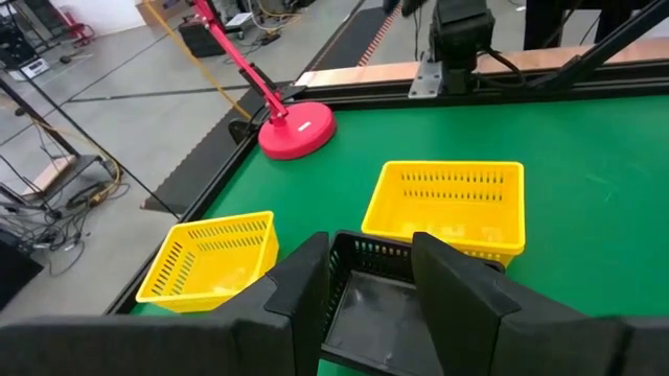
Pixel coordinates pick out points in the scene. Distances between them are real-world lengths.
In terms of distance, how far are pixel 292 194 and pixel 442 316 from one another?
1.501 ft

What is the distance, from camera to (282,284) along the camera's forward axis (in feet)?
0.230

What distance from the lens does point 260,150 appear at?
25.33 inches

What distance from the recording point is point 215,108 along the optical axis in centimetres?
297.7

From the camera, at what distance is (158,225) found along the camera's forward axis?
2.004m

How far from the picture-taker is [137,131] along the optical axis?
3.090 meters

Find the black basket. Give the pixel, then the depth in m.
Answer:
[376,298], 0.358 m

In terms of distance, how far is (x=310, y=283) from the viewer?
0.253ft

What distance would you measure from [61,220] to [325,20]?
3219mm

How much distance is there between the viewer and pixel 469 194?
0.398 meters

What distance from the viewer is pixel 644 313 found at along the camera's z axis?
285 millimetres

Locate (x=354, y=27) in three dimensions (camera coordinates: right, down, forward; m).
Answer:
(0.172, -1.602, 3.298)

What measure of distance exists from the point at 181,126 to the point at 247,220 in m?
2.808

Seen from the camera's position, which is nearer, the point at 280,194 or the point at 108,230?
the point at 280,194

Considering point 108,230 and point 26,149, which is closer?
point 108,230

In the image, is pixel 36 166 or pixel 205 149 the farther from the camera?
pixel 36 166

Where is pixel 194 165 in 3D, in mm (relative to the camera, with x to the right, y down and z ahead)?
(-990, -180, 2350)

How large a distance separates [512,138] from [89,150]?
3.314 meters
